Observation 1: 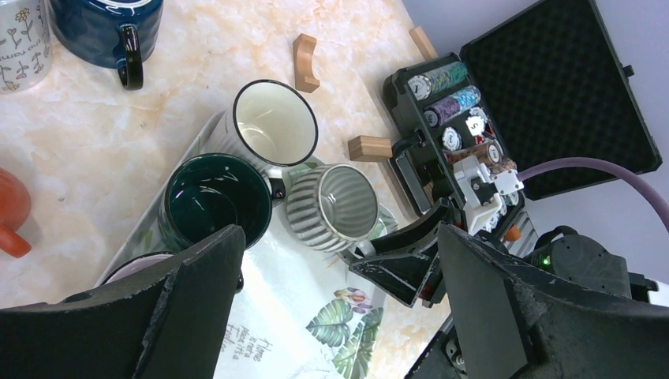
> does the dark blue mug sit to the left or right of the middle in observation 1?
left
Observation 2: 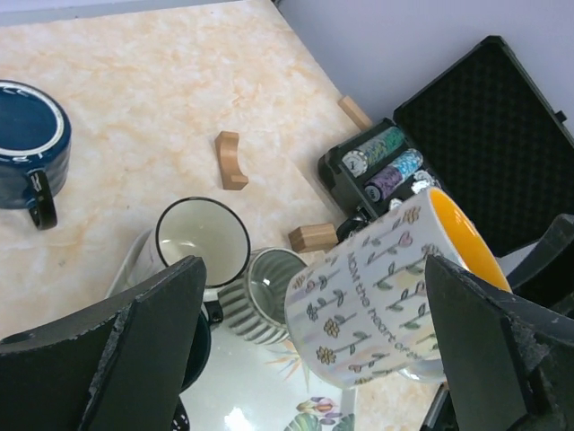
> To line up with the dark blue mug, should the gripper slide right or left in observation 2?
left
